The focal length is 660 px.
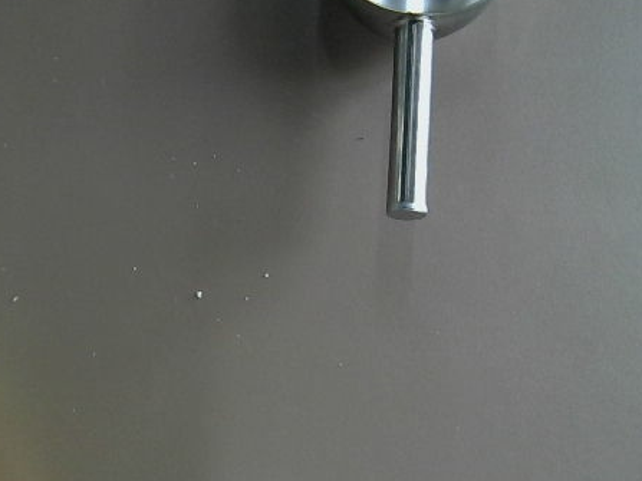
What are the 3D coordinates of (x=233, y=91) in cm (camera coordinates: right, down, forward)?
(-4.8, -8.2, 36.9)

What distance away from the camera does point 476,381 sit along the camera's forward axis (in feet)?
1.171

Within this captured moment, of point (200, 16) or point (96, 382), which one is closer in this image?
point (96, 382)

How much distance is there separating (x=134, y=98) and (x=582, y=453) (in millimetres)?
310

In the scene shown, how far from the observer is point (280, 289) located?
0.359m

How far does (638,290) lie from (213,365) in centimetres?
23.4

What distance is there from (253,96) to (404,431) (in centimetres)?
20.0

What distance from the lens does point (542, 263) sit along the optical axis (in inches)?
14.37

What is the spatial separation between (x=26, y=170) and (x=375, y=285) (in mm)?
200

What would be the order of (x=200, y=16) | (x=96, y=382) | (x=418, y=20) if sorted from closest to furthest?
(x=418, y=20), (x=96, y=382), (x=200, y=16)

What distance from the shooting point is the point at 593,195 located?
37.0 cm

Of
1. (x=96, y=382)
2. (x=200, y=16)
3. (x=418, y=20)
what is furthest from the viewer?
(x=200, y=16)

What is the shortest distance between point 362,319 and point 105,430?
0.150m

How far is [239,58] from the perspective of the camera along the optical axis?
371 millimetres

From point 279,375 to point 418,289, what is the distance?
0.089 meters

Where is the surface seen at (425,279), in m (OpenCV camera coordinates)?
(0.057, 0.021, 0.362)

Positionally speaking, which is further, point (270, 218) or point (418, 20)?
point (270, 218)

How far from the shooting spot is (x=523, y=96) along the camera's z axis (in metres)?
0.374

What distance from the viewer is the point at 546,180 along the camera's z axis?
37.0 centimetres

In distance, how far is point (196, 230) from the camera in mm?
360

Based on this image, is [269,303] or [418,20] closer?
[418,20]

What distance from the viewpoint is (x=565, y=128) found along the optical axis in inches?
14.69

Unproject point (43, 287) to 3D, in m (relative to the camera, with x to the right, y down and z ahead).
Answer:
(-0.149, 0.026, 0.354)
